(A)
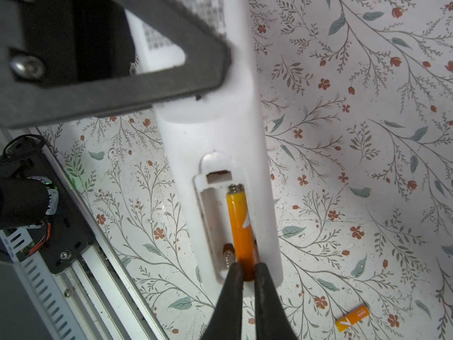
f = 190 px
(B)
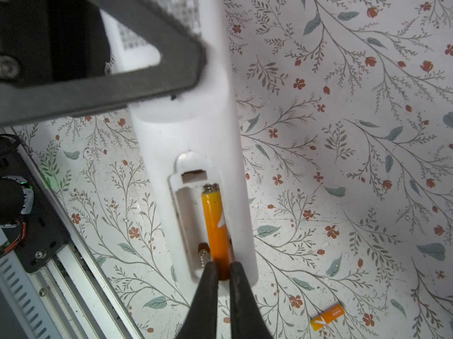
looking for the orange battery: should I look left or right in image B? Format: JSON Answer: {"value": "right"}
